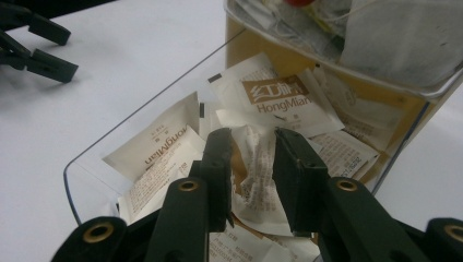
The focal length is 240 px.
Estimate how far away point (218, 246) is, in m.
0.101
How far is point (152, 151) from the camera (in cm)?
15.2
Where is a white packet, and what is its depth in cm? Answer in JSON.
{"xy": [132, 158], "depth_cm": 14.4}
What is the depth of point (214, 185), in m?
0.072
